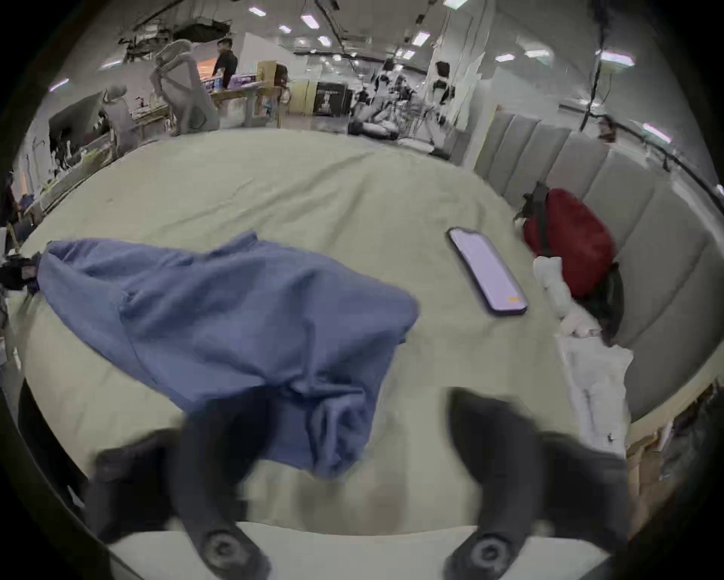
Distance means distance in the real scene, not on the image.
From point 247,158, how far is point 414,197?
39.4 centimetres

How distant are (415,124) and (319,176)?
353.5 centimetres

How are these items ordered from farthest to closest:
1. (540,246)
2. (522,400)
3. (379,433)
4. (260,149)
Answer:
(260,149)
(540,246)
(522,400)
(379,433)

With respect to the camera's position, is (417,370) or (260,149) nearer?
(417,370)

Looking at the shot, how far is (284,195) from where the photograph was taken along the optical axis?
293 millimetres

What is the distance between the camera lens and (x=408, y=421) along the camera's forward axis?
0.130 m

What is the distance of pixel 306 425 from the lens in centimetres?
14.6

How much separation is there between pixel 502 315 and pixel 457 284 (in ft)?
0.226

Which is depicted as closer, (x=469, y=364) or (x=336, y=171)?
(x=469, y=364)

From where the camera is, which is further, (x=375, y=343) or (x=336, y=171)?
(x=336, y=171)

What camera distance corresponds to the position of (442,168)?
0.674 meters

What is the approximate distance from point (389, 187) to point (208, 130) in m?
1.160

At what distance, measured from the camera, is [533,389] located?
0.523 ft

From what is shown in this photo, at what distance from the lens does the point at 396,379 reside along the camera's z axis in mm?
150

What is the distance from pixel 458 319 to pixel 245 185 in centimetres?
36.9

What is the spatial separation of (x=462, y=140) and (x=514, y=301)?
3.317 metres

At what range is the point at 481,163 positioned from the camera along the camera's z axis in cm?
75.0

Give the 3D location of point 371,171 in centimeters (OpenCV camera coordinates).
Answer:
(2.1, -27.0, 44.3)

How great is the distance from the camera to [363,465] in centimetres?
10.5

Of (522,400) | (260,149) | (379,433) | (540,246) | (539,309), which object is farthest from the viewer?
(260,149)

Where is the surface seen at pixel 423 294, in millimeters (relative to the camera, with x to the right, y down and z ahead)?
(63, 4, 215)

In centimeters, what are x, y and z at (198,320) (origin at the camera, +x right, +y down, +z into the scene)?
(-16.8, 3.2, 17.8)

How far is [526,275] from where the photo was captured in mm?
295
